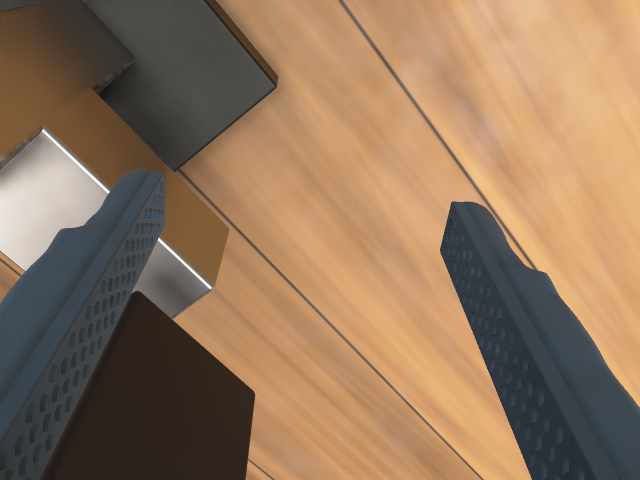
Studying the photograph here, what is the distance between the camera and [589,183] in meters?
0.347

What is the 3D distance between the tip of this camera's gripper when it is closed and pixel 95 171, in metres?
0.079

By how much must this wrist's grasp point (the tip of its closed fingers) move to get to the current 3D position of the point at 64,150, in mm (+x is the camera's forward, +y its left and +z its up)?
(23, 80, 22)

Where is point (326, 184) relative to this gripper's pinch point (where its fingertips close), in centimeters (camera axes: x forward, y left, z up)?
(17.6, -0.8, 2.5)

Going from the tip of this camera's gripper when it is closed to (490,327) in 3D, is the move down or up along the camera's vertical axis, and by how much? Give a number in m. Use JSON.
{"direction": "down", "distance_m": 0.027}

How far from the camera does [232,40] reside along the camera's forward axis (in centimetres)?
28.6

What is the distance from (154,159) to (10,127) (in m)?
0.070

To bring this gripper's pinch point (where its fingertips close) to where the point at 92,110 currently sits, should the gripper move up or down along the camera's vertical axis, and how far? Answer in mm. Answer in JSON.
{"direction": "up", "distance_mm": 41}

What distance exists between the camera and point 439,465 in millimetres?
460

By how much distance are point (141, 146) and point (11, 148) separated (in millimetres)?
71

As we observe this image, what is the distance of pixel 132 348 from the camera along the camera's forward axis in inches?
6.80

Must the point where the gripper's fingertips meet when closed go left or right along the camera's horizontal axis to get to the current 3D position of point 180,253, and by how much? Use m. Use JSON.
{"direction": "left", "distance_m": 0.047}

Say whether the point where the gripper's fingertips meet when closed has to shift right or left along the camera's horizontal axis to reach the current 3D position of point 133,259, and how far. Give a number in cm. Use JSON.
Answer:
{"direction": "left", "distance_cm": 3.9}

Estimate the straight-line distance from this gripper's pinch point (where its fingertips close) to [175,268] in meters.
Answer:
0.069

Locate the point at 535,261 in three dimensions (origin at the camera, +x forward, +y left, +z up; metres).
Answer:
(0.372, -0.138, -0.014)

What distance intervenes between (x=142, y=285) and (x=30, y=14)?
0.373 feet

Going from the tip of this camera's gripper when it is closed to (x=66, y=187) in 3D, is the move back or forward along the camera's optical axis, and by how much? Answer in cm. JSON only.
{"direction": "forward", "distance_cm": 2.9}

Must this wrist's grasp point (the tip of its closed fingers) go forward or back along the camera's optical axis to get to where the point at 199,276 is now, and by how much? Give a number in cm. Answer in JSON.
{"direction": "forward", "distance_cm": 4.7}

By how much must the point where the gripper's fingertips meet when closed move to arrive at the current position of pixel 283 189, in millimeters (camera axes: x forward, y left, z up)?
(177, 18, 22)

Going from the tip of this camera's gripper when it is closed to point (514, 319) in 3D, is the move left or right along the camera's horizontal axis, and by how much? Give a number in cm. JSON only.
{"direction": "right", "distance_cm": 4.2}
